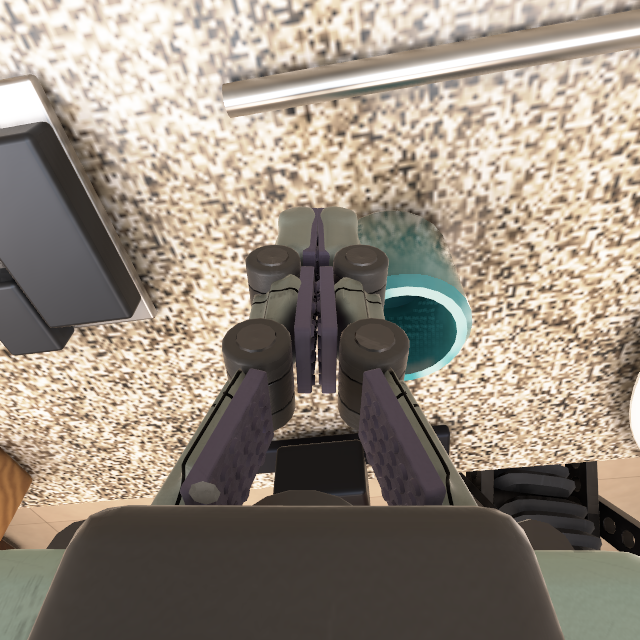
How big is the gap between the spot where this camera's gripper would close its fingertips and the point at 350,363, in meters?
0.054

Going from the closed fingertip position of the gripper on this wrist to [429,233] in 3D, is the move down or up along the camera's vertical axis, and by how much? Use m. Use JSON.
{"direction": "up", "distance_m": 0.020}

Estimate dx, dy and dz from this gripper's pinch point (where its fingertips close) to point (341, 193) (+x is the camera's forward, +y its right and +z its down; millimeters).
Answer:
(63, 10, -40)

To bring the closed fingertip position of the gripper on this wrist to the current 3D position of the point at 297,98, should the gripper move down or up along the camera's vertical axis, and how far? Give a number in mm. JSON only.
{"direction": "up", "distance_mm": 64}

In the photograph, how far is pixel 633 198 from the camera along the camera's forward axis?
7.99 inches

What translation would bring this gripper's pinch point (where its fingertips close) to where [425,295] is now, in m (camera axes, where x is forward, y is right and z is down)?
(0.028, 0.040, 0.008)

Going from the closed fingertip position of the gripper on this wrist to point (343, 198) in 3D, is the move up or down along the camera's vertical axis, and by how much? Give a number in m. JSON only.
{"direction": "up", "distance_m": 0.038}

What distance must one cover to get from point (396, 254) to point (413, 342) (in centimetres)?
5.1

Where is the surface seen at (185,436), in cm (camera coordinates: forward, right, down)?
(32.2, -9.7, 8.4)

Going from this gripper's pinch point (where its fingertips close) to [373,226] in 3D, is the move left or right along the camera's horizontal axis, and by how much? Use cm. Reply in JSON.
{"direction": "right", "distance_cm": 2.4}

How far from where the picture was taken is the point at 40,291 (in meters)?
0.208

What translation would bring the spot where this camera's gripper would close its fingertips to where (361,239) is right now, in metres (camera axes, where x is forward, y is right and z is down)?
(0.053, 0.018, -0.017)

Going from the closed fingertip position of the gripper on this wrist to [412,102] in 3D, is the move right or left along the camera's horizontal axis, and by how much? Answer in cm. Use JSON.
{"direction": "right", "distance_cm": 3.7}

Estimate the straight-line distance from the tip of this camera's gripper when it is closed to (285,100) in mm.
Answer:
70

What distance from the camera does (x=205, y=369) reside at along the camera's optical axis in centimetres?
27.6

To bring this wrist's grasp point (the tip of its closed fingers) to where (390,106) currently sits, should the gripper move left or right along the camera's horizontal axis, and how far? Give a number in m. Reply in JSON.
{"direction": "right", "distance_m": 0.029}

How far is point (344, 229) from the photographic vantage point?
0.133m

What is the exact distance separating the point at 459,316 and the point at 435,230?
4.8cm

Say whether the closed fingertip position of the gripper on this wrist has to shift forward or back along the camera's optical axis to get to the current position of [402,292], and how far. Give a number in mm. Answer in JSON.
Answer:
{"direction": "forward", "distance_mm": 27}

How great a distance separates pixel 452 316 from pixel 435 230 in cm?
4.2
